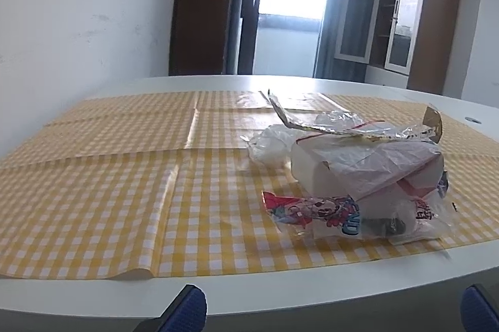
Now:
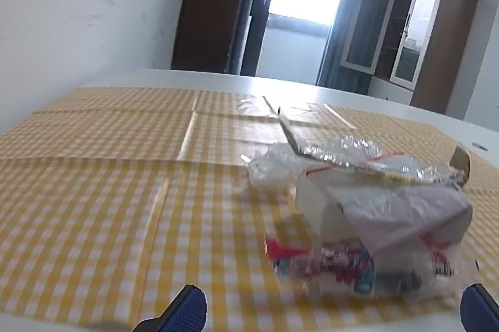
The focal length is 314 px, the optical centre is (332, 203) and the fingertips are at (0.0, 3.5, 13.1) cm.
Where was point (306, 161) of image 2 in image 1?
[297, 132]
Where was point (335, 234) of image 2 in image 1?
[325, 191]
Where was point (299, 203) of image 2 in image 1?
[294, 173]
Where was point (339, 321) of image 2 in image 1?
[332, 260]
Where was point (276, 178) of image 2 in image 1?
[273, 152]
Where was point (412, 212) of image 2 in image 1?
[388, 162]
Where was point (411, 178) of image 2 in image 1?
[388, 136]
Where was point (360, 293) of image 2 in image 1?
[348, 235]
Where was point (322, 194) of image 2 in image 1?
[310, 156]
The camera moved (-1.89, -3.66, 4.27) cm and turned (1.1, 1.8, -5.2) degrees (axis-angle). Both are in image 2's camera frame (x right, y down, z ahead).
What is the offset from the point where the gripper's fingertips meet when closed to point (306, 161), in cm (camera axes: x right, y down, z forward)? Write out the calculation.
In image 1: (297, 132)
Lens distortion: too large to triangulate
Depth ~ 31.9 cm
Right of the camera = (x - centre x) * depth / focal length = (306 - 332) * 31.9 / 314 = -2.6 cm
Down from the camera = (y - centre y) * depth / focal length = (161 - 203) * 31.9 / 314 = -4.3 cm
Offset = (right, down, depth) - fingertips = (-2.6, -4.3, 31.9) - (0.0, 3.5, 13.1) = (-2.6, -7.8, 18.8) cm
Between the fingers? no
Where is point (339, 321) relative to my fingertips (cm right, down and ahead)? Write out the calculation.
In image 1: (332, 260)
Lens distortion: too large to triangulate
Depth ~ 22.9 cm
Right of the camera ~ 0.6 cm
Down from the camera ~ 9.1 cm
Offset = (right, down, depth) - fingertips = (0.6, 9.1, 22.9) - (0.0, 3.5, 13.1) = (0.6, 5.6, 9.8) cm
Between the fingers? no
